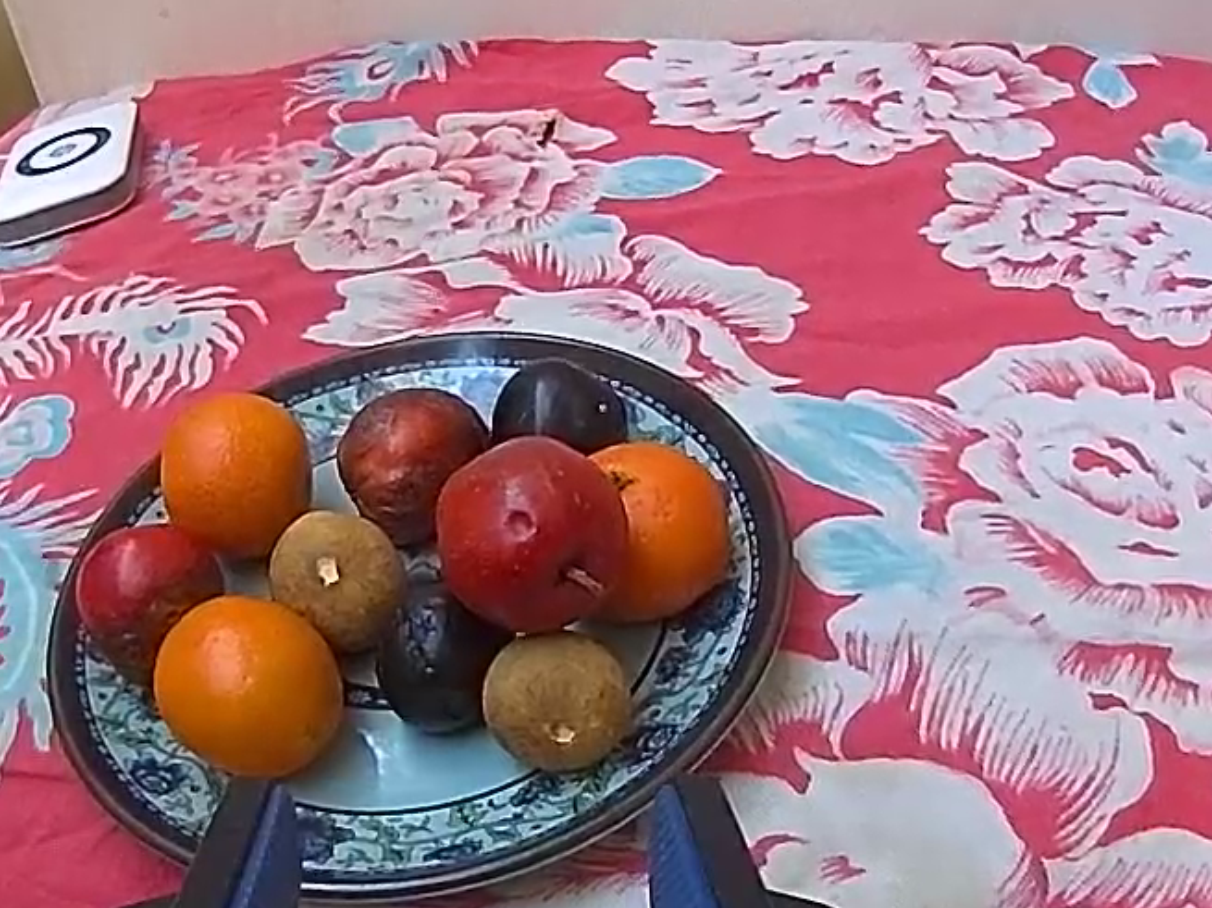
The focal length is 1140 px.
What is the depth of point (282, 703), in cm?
18.9
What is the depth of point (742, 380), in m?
0.27
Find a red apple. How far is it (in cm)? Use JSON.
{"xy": [533, 535], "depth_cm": 17.7}
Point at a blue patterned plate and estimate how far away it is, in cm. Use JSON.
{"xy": [409, 810], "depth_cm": 19.3}
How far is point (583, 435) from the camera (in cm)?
23.2
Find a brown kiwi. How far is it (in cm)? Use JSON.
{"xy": [554, 694], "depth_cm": 18.3}
